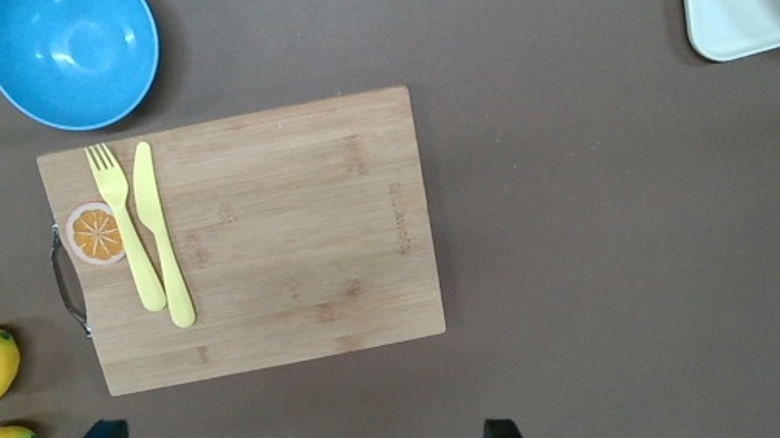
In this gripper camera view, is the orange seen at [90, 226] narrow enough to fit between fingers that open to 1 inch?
Nope
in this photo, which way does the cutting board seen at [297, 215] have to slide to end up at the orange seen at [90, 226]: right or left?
Left
